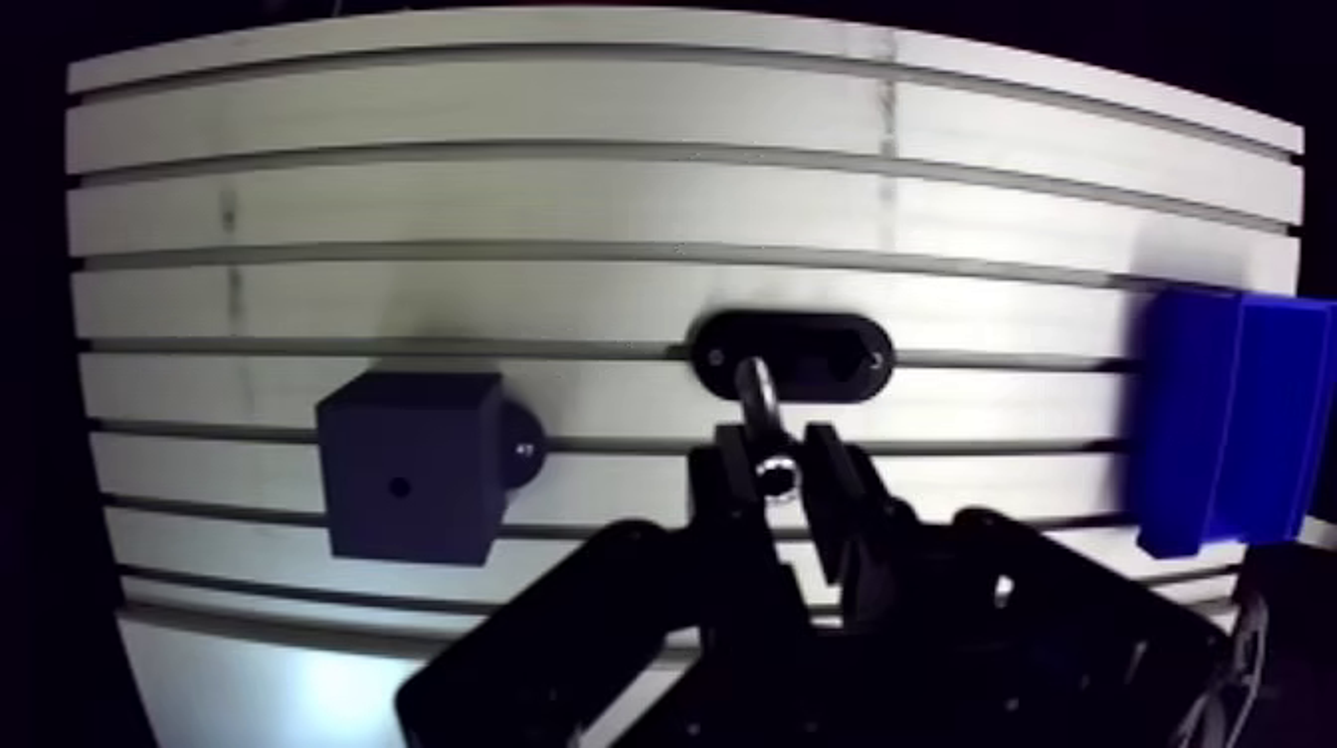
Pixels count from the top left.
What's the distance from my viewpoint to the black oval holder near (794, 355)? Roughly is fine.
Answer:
37 centimeters
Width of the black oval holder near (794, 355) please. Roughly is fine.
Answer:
4 centimeters
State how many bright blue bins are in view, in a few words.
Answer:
One blue bin
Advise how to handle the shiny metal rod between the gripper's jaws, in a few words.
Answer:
Grip it firmly and keep it aligned
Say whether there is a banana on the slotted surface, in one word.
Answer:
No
